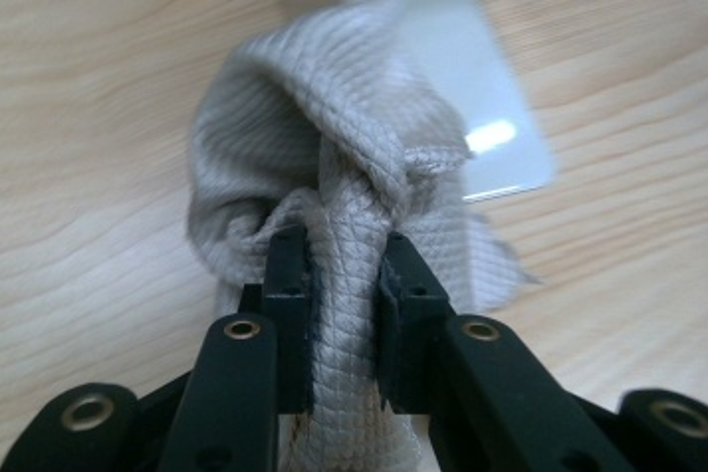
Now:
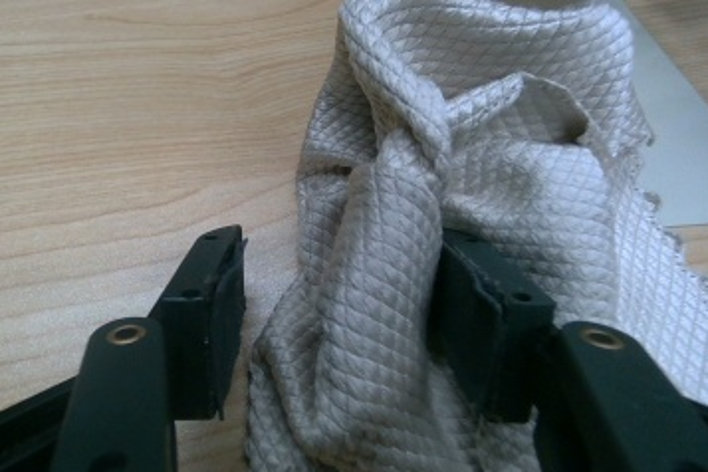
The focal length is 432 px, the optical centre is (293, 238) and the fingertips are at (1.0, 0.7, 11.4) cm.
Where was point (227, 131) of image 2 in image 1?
[93, 160]
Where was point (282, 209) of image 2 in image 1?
[147, 229]
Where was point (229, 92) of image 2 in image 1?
[92, 117]
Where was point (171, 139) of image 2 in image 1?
[44, 175]
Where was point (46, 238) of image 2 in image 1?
out of view
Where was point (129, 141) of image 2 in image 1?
[6, 182]
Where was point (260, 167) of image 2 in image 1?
[125, 192]
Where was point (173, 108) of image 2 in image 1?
[42, 141]
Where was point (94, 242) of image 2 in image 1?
out of view
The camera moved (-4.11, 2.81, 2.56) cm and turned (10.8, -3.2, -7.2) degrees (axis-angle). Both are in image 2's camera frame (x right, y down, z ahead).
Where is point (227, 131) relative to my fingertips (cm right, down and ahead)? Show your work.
Same point in image 1: (93, 160)
Lens distortion: small
Corrected for the turn = (93, 160) rotated by (-10.8, 3.2, 7.2) degrees = (131, 221)
Shift in x = 131 - 227 = -96 px
Pixels from centre = 131 - 293 = -162 px
Depth = (focal length * move right - pixels from centre * move ahead) / shift = (432 * (-4.11) - (-162) * 2.56) / (-96) = (-1775.52 - (-414.72)) / (-96) = -1360.8 / (-96) = 14.2 cm
Right of the camera = (x - centre x) * depth / focal length = (227 - 293) * 14.2 / 432 = -2.2 cm
Down from the camera = (y - centre y) * depth / focal length = (131 - 238) * 14.2 / 432 = -3.5 cm
Offset = (right, down, depth) - fingertips = (-2.2, -3.5, 14.2) - (1.0, 0.7, 11.4) = (-3.2, -4.2, 2.8) cm
Is that point where the fingertips would close? no
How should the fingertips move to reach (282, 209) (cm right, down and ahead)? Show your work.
Same point in image 1: (147, 229)
Lens distortion: small
Corrected for the turn = (147, 229) rotated by (-10.8, 3.2, 7.2) degrees = (169, 294)
Shift in x = 169 - 282 = -113 px
Pixels from centre = 169 - 293 = -124 px
Depth = (focal length * move right - pixels from centre * move ahead) / shift = (432 * (-4.11) - (-124) * 2.56) / (-113) = (-1775.52 - (-317.44)) / (-113) = -1458.08 / (-113) = 12.9 cm
Right of the camera = (x - centre x) * depth / focal length = (282 - 293) * 12.9 / 432 = -0.3 cm
Down from the camera = (y - centre y) * depth / focal length = (209 - 238) * 12.9 / 432 = -0.9 cm
Offset = (right, down, depth) - fingertips = (-0.3, -0.9, 12.9) - (1.0, 0.7, 11.4) = (-1.3, -1.6, 1.5) cm
Is that point where the fingertips would close? no
